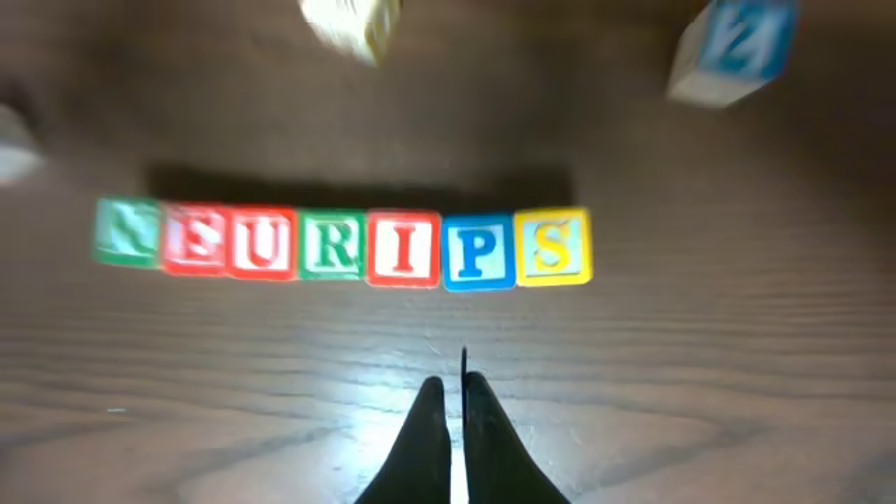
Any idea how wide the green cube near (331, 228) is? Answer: 2.8cm
